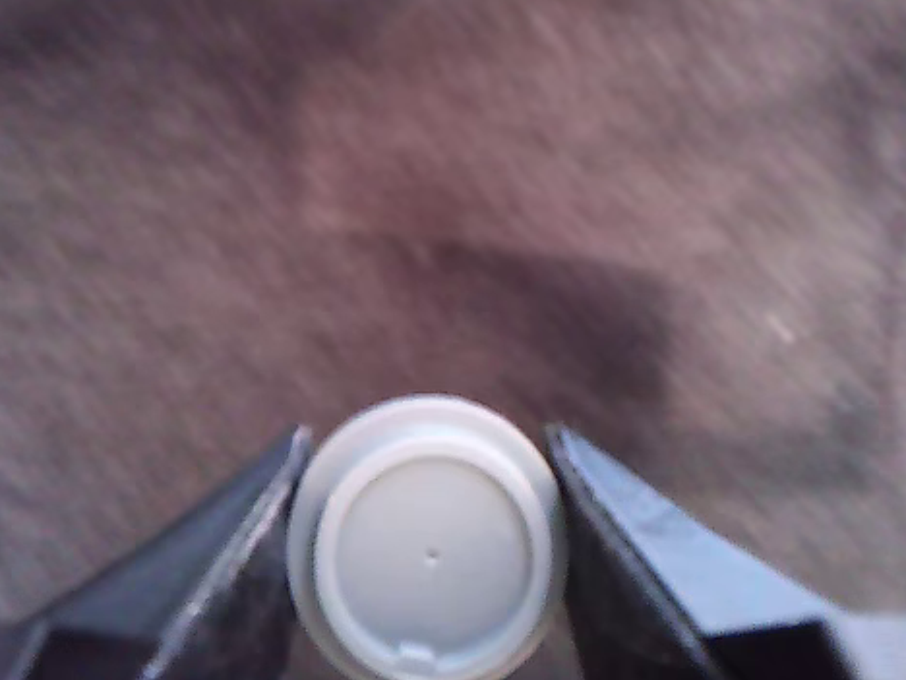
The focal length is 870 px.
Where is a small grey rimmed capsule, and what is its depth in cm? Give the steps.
Location: (428, 551)
Edge pixels: (289, 548), (564, 548)
Size in pixels = 564 - 289 = 275 px
Physical size ~ 3.3 cm
Distance = focal length * physical size / size in pixels = 870 * 3.3 / 275 = 10.4 cm
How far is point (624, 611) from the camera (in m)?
0.094
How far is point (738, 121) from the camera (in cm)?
14.8
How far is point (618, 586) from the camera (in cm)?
9.5
